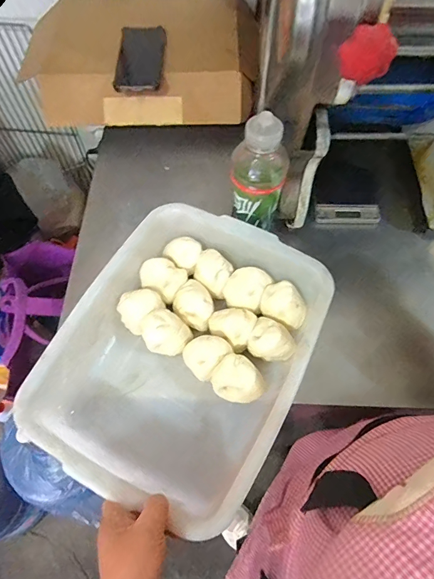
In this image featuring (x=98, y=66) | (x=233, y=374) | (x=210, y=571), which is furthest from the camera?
(x=210, y=571)

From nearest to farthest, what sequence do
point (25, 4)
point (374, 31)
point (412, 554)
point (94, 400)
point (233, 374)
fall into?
point (412, 554), point (374, 31), point (233, 374), point (94, 400), point (25, 4)

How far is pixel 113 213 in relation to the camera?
0.64 m

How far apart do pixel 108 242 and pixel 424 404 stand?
52.6 centimetres

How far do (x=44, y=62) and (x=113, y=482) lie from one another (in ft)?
2.37

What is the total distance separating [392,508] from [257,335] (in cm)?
27.8

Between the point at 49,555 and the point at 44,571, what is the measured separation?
4.1cm

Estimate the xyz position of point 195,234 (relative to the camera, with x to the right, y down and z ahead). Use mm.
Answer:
(-31, -78, 540)

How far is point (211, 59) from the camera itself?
700 millimetres

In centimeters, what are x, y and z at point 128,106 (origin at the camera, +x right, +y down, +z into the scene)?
(-15.6, -32.1, 67.2)

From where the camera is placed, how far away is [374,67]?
13.12 inches

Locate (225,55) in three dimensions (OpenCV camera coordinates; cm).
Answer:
(1.4, -41.7, 69.0)

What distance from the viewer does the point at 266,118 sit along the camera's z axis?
0.41 meters

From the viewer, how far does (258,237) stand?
0.50 m

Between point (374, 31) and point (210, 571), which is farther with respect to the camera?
point (210, 571)

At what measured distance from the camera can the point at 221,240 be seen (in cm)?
53.2

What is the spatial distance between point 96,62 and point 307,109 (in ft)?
1.51

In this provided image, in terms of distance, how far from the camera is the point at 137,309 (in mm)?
491

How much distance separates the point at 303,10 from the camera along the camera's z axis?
1.228 ft

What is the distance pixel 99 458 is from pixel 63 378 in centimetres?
10.7

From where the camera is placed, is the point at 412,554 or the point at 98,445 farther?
the point at 98,445

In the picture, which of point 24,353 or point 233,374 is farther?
point 24,353

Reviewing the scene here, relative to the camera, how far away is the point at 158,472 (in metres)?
0.44
